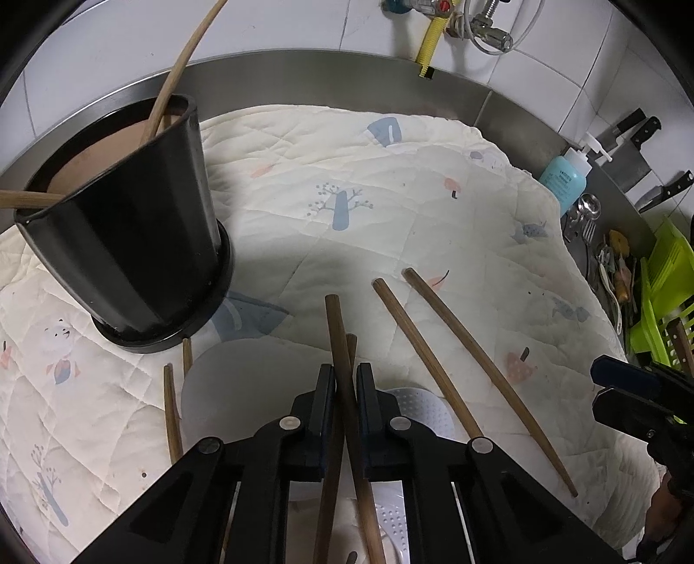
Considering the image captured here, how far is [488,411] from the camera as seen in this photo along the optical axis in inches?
5.69

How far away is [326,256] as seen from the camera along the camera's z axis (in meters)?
0.184

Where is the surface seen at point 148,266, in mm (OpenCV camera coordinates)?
(-83, -15, 89)

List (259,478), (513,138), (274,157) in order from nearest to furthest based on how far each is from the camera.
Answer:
(259,478) → (274,157) → (513,138)

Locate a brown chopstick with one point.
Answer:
(336, 330)

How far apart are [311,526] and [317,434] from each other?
74 millimetres

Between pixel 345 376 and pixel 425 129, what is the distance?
0.329 m

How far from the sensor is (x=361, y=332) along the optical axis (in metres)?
0.159

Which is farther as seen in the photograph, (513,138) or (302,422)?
(513,138)

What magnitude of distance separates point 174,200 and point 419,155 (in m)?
0.281

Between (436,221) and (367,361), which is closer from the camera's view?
(367,361)

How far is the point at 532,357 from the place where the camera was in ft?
0.556

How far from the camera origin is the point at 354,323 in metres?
0.162

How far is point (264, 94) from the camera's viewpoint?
7.44 inches

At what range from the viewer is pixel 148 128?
8.7cm

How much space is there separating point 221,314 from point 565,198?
1.484ft

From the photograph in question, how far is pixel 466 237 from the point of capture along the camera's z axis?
8.81 inches

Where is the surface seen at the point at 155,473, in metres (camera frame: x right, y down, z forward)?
(-0.103, 0.093, 0.092)
